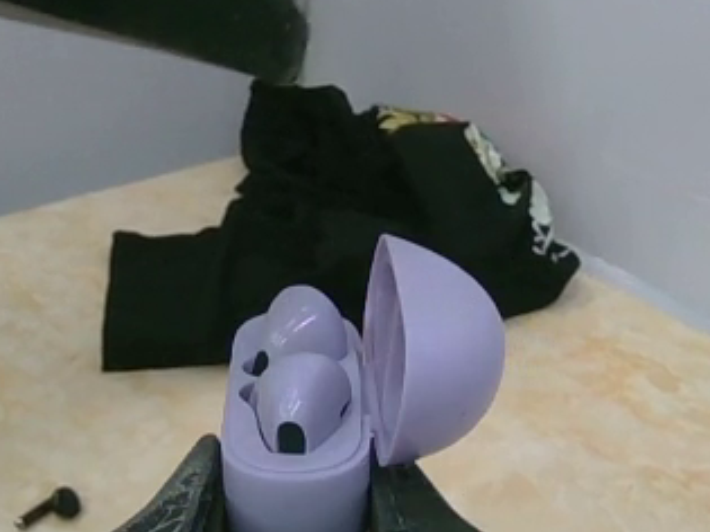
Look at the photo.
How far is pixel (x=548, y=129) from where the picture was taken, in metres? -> 0.746 m.
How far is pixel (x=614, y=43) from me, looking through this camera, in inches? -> 26.7 in.
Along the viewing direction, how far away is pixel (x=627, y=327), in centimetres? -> 65.8 cm.
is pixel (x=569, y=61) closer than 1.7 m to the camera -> Yes.
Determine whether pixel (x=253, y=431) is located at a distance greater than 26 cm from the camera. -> No.
